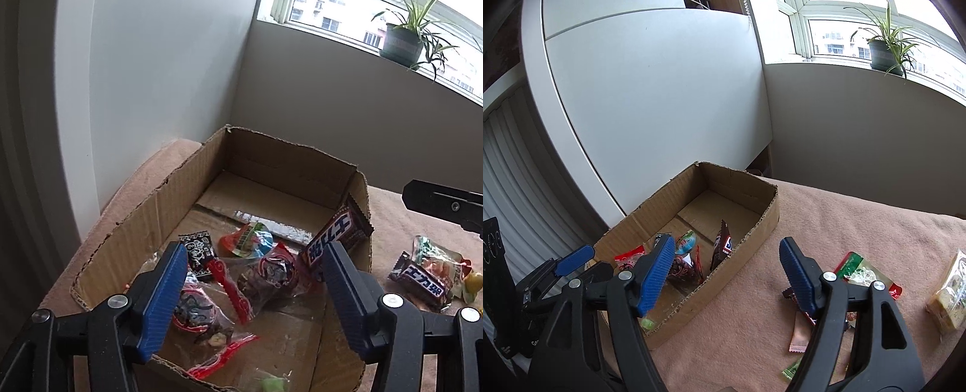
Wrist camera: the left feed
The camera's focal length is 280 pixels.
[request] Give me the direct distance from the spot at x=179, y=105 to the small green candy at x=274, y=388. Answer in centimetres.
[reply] Roughly 35.2 centimetres.
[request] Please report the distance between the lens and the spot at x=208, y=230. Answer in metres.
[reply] Roughly 0.269 metres.
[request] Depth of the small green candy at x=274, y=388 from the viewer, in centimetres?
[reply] Roughly 14.9 centimetres.
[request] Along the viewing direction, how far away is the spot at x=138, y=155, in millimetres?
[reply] Roughly 296 millimetres.
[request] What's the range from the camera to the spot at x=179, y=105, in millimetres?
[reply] Roughly 372 millimetres.
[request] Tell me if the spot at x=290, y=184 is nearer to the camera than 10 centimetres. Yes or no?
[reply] No.
